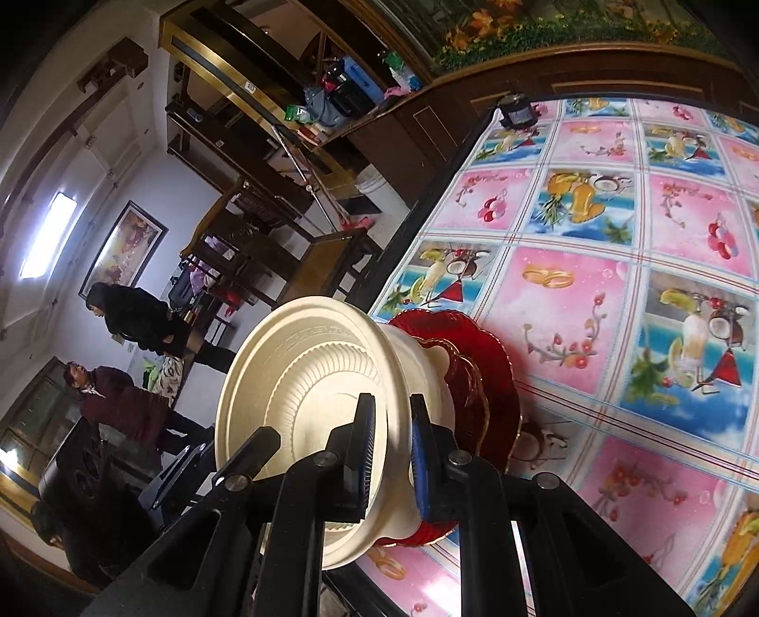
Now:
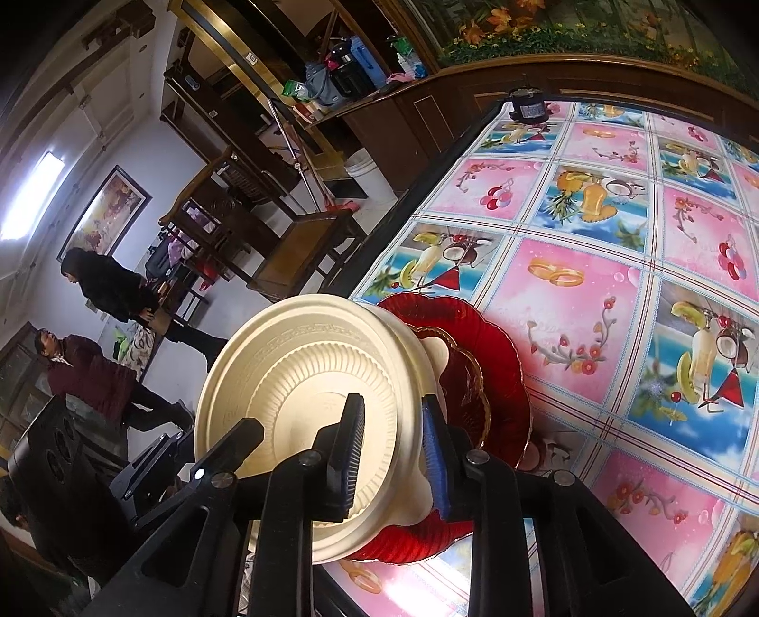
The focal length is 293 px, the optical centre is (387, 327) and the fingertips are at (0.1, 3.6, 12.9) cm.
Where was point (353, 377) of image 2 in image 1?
[362, 376]
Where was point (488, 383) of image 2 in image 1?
[486, 385]
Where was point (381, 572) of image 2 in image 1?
[403, 556]
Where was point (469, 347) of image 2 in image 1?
[469, 353]
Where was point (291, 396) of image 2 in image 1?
[306, 399]
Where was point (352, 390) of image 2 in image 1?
[363, 390]
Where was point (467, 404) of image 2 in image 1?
[470, 404]
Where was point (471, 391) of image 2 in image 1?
[473, 392]
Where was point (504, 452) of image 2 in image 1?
[503, 446]
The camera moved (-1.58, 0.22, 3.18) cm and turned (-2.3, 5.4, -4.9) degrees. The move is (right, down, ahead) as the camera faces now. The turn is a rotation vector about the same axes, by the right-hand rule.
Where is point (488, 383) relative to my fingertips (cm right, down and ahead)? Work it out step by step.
In image 1: (486, 385)
Lens distortion: small
With the camera's turn undone = (486, 385) rotated by (2.3, -5.4, 4.9) degrees = (451, 378)
Disparity in x = 451 - 488 = -37 px
Pixels from centre = 451 - 387 = 64 px
Depth = (focal length * move right - pixels from centre * move ahead) / disparity = (293 * (-1.58) - 64 * 3.18) / (-37) = (-462.94 - 203.52) / (-37) = -666.46 / (-37) = 18.0 cm
Right of the camera ≈ 6.6 cm
Down from the camera ≈ 3.7 cm
From the fingertips = (right, down, depth) - fingertips = (6.6, 3.7, 18.0) - (0.1, 3.6, 12.9) = (6.5, 0.1, 5.1) cm
Between the fingers? no
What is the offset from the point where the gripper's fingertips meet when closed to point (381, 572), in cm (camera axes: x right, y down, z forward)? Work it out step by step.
In image 1: (403, 556)
Lens distortion: too large to triangulate
Depth ≈ 16.3 cm
Right of the camera ≈ -0.5 cm
Down from the camera ≈ 18.5 cm
From the fingertips = (right, down, depth) - fingertips = (-0.5, 18.5, 16.3) - (0.1, 3.6, 12.9) = (-0.6, 14.9, 3.4) cm
Between the fingers? no
